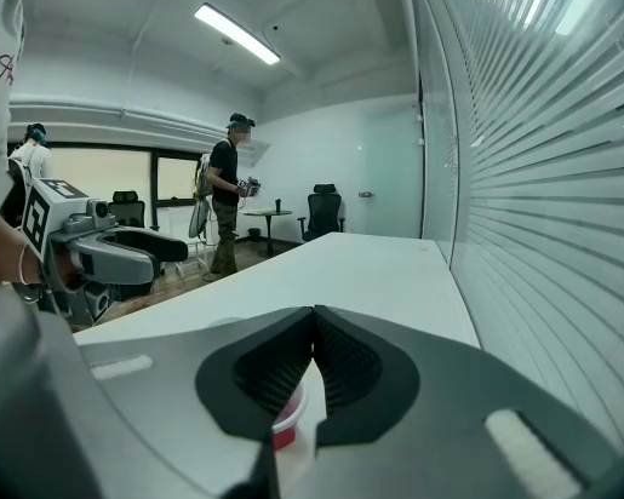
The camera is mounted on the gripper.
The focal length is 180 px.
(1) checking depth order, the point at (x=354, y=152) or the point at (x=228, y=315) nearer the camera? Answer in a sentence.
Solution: From the camera's viewpoint, the closer of the point at (x=354, y=152) and the point at (x=228, y=315) is the point at (x=228, y=315).
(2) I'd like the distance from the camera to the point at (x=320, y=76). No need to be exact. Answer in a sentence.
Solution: From the viewpoint of this photo, the point at (x=320, y=76) is 2.4 m away.
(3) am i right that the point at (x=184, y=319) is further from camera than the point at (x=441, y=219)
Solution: no
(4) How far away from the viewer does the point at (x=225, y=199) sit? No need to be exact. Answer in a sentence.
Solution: The range from the camera to the point at (x=225, y=199) is 1.6 m.
